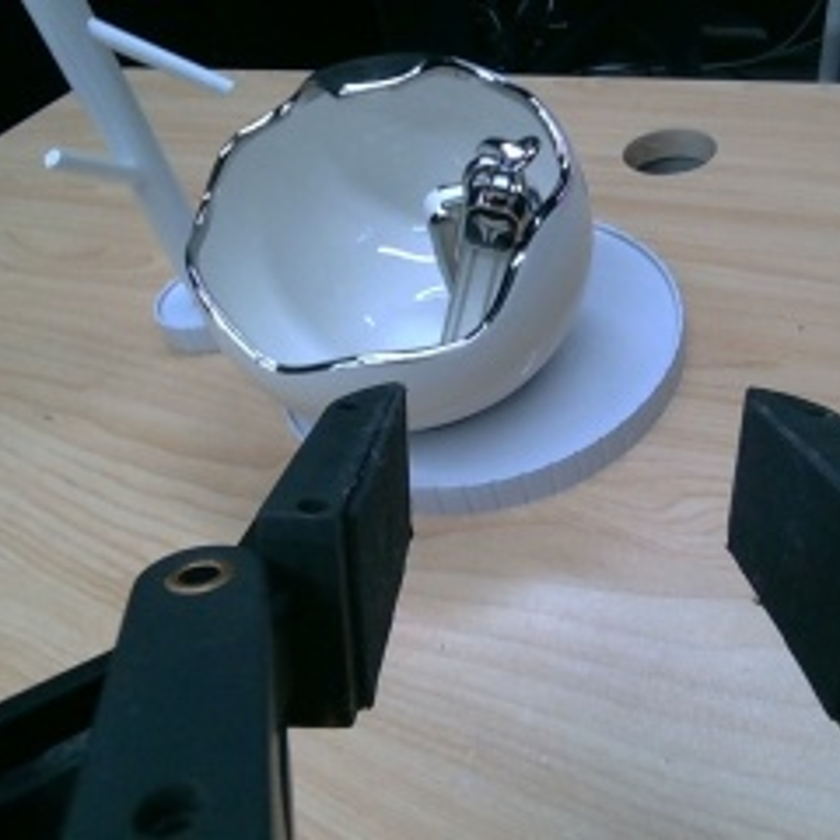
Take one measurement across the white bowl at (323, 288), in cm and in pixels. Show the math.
Actual size ≈ 13.6 cm
Edge pixels: (196, 222), (590, 258)
Apparent size = √((590 - 196)² + (258 - 222)²) = 396 px
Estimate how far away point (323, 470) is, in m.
0.082
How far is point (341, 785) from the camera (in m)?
0.211
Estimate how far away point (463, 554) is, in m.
0.257
